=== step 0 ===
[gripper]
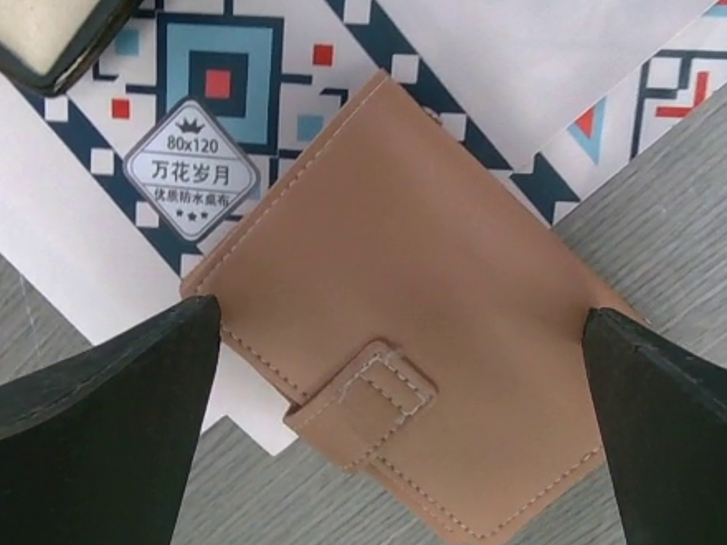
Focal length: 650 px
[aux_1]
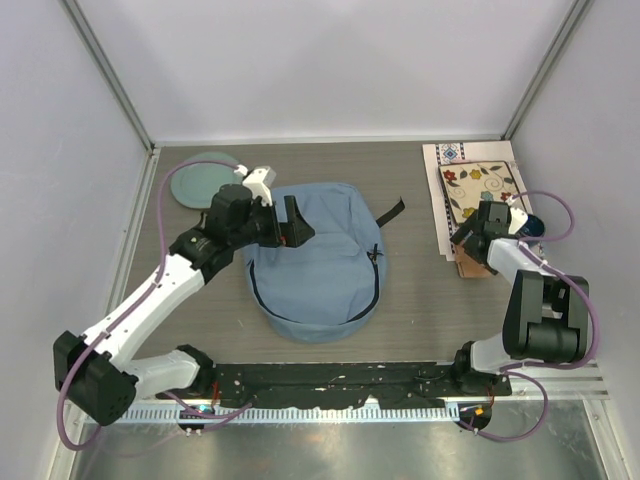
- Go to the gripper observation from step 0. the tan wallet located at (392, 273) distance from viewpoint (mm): 148
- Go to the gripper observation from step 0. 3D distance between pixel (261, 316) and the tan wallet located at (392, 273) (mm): 33
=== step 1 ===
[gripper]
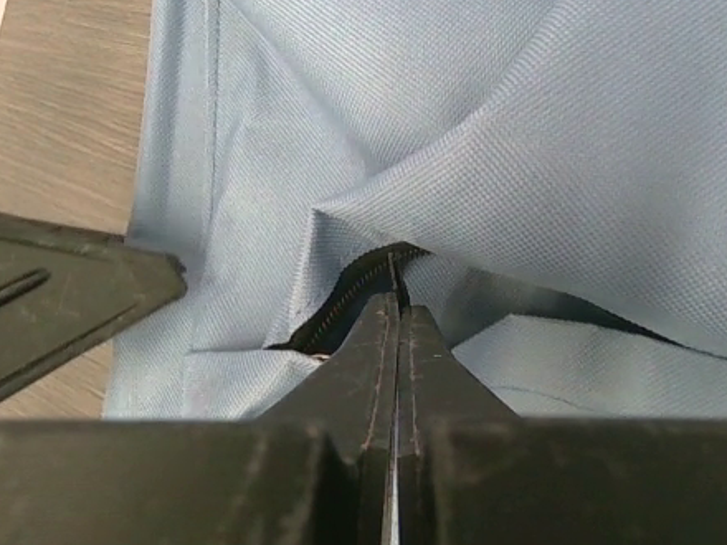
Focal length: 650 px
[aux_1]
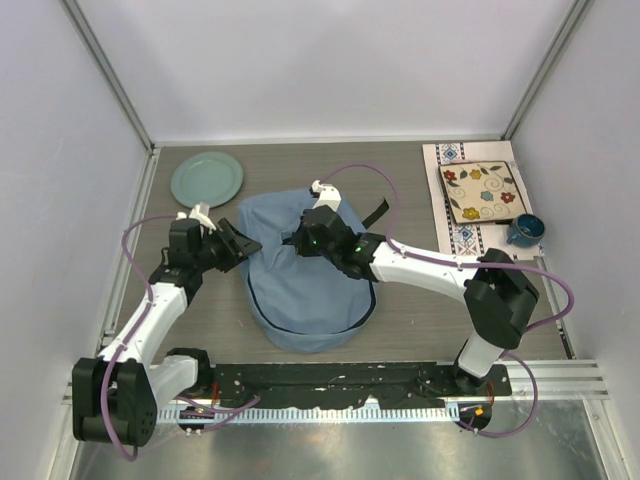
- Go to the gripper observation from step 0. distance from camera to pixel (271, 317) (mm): 155
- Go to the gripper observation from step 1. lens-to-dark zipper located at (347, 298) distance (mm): 167
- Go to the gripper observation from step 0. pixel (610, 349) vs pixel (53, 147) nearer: pixel (610, 349)
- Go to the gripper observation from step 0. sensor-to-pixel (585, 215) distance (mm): 157
